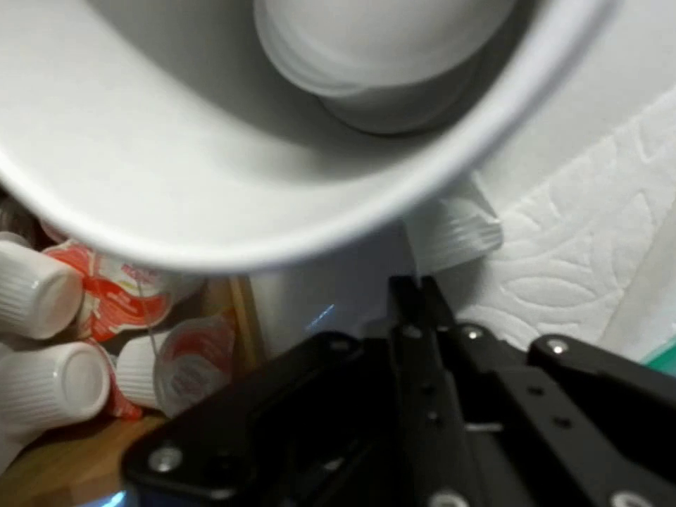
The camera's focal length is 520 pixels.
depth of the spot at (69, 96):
76 millimeters
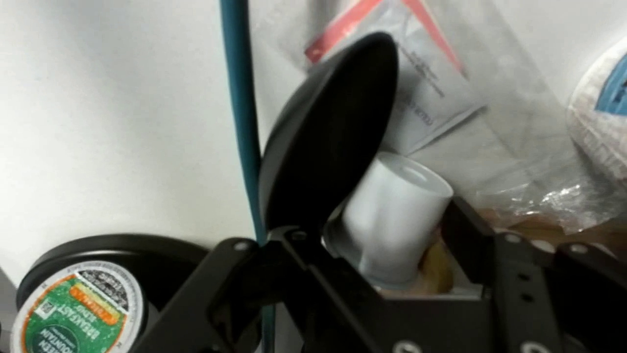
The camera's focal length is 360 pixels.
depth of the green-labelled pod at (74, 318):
149 millimeters
